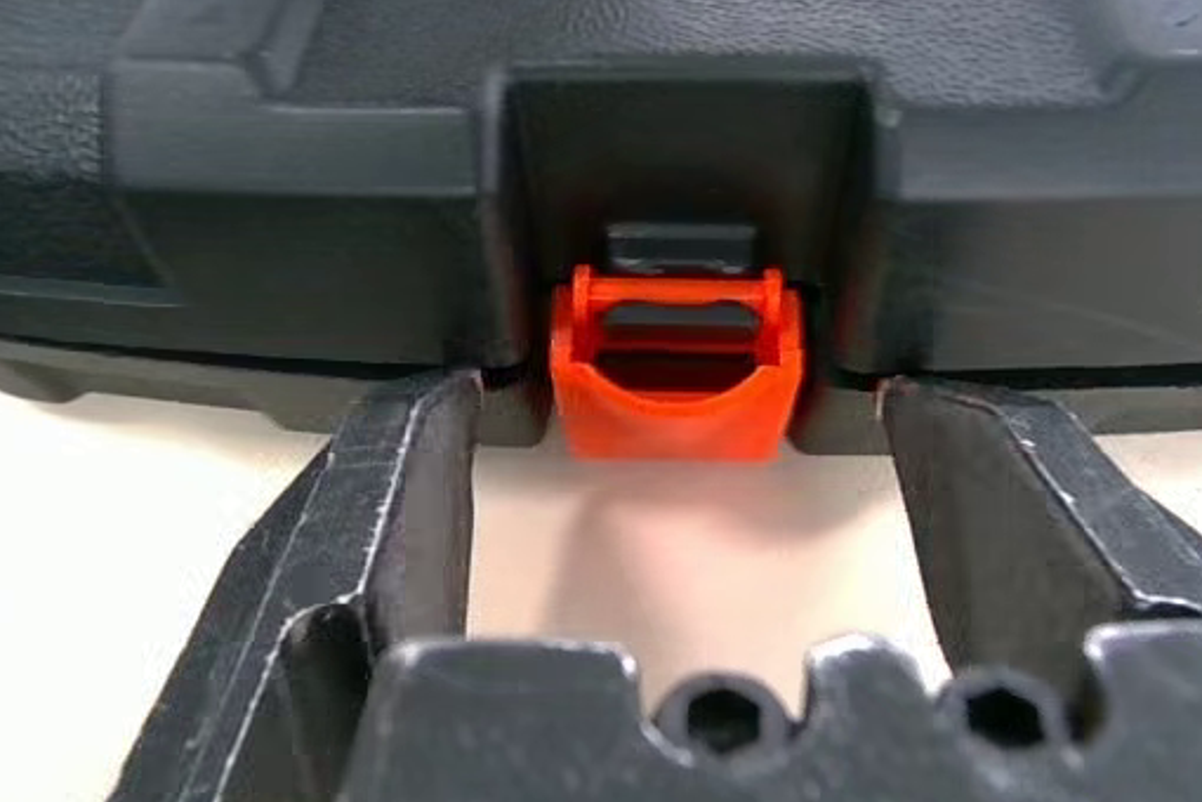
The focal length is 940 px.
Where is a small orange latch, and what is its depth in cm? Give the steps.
Position in the image: (670, 366)
Edge pixels: (550, 362), (802, 365)
Apparent span = √((802 - 550)² + (365 - 362)²) = 252 px
True span ≈ 2.6 cm
Distance = focal length × true span / apparent span = 940 × 2.6 / 252 = 9.7 cm
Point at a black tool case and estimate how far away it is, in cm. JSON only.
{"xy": [267, 104], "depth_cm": 8.5}
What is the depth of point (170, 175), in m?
0.085
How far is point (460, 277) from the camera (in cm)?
9.1
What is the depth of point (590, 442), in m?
0.115
